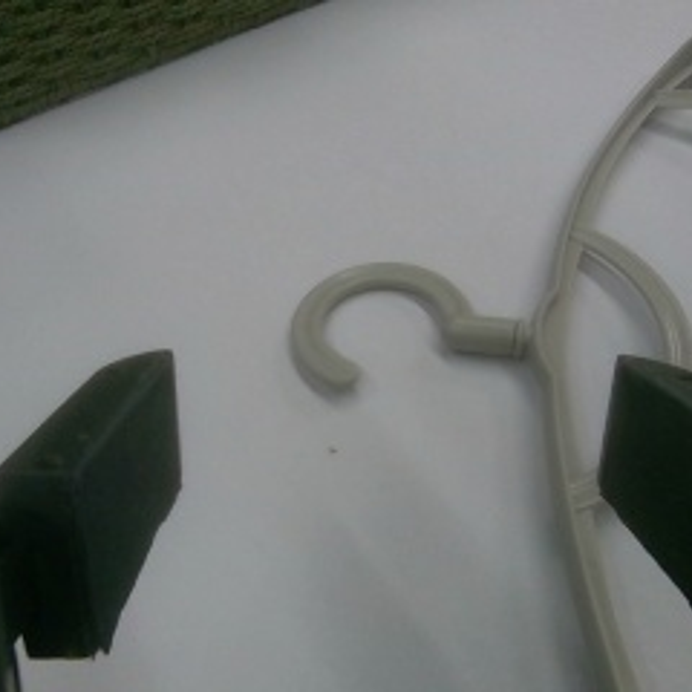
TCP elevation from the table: 8.7 centimeters
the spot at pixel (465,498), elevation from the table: 0.0 centimeters
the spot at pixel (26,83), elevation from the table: 1.9 centimeters
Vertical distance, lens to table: 17.9 centimeters
